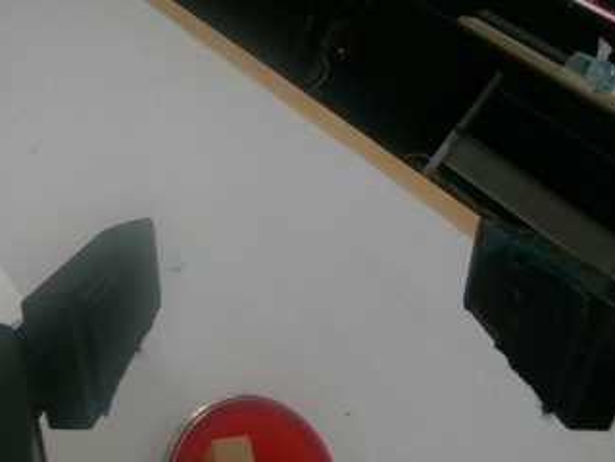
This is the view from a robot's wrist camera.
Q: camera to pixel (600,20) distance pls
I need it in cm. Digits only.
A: 120.7
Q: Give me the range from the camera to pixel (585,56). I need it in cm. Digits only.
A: 108.2
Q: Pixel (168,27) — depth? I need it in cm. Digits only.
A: 50.8
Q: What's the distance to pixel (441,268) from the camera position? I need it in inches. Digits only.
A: 14.6
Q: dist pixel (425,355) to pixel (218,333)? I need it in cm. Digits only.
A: 14.4
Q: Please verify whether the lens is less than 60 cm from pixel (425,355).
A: Yes
